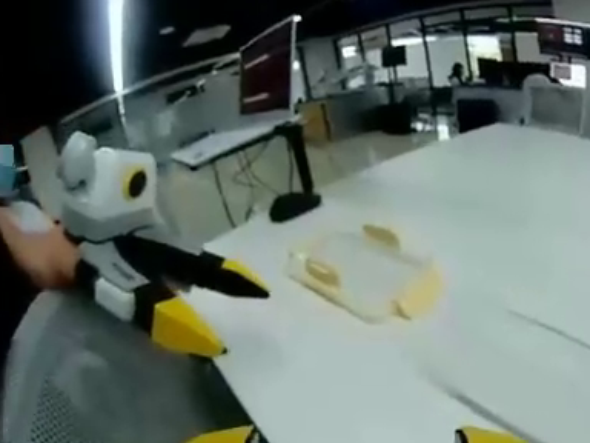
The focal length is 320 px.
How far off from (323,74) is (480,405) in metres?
6.139

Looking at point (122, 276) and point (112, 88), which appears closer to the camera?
point (122, 276)

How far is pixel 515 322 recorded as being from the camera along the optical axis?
0.762ft

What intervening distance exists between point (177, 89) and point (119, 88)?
1130 millimetres

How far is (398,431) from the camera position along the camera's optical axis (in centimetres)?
18.2

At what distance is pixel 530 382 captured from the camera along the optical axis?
0.573ft

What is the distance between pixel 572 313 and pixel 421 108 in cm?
567.2

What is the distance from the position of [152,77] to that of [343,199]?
5.848 metres

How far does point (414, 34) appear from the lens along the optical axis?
4992 millimetres

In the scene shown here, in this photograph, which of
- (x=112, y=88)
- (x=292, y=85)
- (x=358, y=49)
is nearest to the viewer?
(x=292, y=85)

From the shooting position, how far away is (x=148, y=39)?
443.1cm

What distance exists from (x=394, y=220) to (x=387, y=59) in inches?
200.73

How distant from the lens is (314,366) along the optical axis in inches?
10.25

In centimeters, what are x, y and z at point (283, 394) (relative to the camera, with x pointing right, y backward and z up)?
(-1.4, -24.1, -14.0)

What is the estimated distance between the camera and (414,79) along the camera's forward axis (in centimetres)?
510.5

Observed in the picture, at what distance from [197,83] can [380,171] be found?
18.357 ft

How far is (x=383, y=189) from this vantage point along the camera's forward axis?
1.982ft

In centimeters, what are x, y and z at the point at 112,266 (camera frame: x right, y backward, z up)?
(-13.1, -20.5, -2.6)

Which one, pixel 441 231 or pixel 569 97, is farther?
pixel 569 97

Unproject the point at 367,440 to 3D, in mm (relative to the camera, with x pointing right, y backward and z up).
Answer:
(46, -183, -149)

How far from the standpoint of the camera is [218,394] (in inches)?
10.72

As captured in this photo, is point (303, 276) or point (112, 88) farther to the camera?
point (112, 88)

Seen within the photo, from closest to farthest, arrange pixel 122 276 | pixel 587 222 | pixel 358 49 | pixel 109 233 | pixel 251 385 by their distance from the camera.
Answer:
pixel 122 276
pixel 109 233
pixel 251 385
pixel 587 222
pixel 358 49
